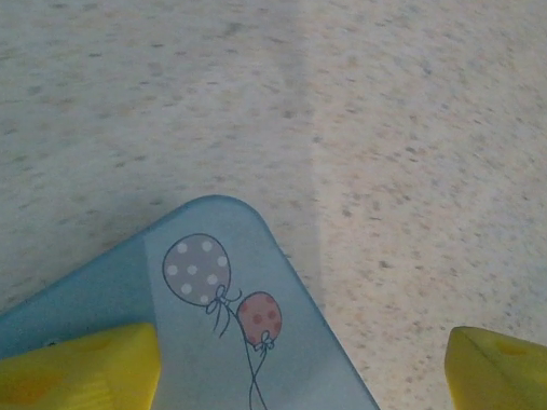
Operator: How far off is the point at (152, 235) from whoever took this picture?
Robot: approximately 4.0 inches
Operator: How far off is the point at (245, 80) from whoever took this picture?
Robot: approximately 7.2 inches
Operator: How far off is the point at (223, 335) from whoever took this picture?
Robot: approximately 4.0 inches
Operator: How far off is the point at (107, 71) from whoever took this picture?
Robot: approximately 6.6 inches
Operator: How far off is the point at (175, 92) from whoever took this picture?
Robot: approximately 6.9 inches
